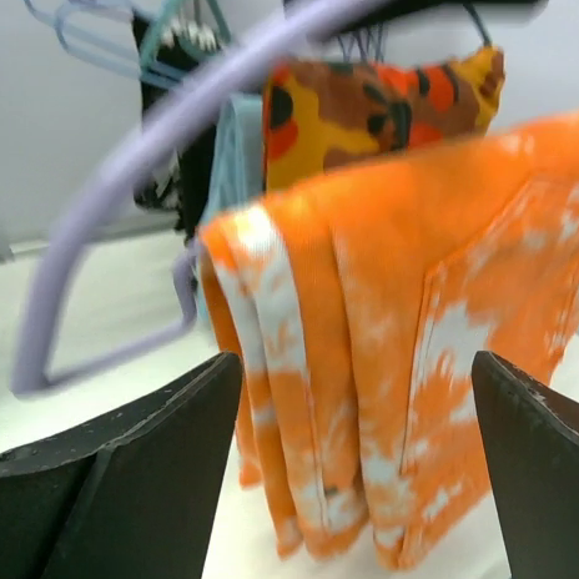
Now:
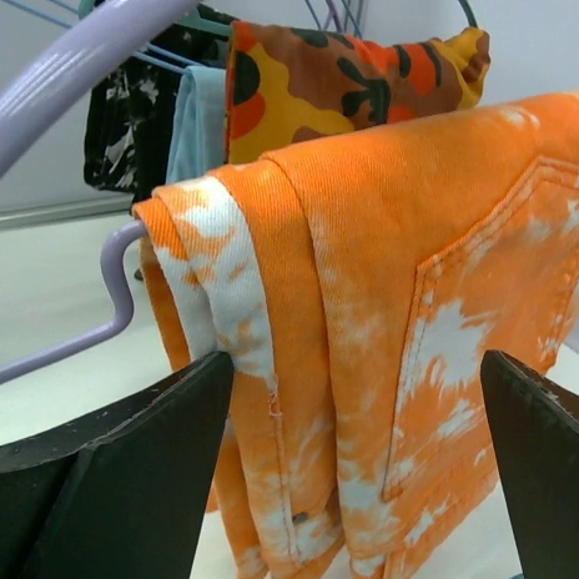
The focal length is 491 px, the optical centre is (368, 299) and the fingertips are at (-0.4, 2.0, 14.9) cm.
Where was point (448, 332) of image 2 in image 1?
[455, 330]
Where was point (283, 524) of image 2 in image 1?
[317, 496]
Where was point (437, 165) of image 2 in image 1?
[441, 189]
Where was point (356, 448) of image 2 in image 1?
[376, 430]
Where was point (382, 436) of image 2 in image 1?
[398, 419]
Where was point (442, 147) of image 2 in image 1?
[445, 174]
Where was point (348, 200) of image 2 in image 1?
[365, 221]
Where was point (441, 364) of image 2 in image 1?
[450, 357]
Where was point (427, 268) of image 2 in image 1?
[433, 276]
